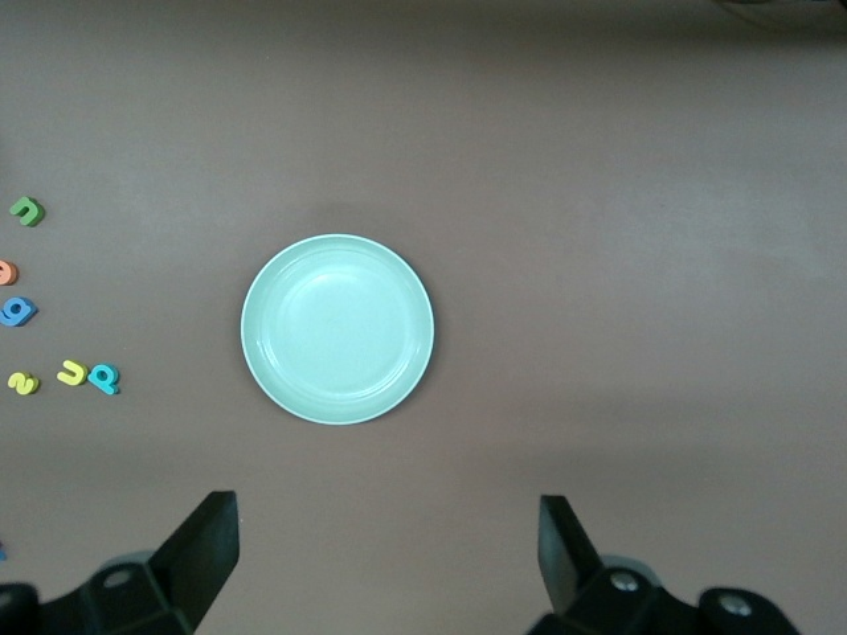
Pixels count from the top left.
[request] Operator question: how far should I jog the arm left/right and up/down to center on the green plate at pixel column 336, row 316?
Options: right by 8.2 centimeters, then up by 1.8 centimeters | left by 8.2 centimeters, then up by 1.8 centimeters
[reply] left by 8.2 centimeters, then up by 1.8 centimeters
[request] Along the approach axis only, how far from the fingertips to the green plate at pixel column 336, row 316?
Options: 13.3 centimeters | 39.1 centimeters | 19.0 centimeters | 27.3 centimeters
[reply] 39.1 centimeters
